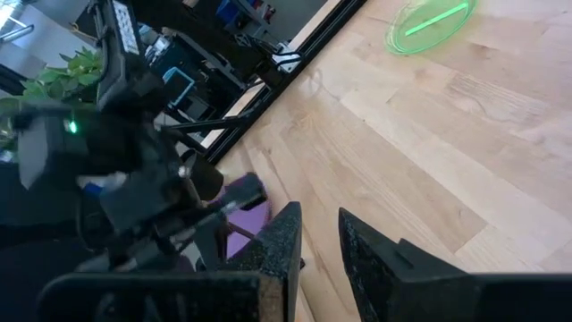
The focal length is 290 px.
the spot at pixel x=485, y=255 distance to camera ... 287 millimetres
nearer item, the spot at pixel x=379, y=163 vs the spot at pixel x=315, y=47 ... the spot at pixel x=379, y=163
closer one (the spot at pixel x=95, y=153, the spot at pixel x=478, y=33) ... the spot at pixel x=95, y=153
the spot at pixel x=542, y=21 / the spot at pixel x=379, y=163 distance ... 269 millimetres
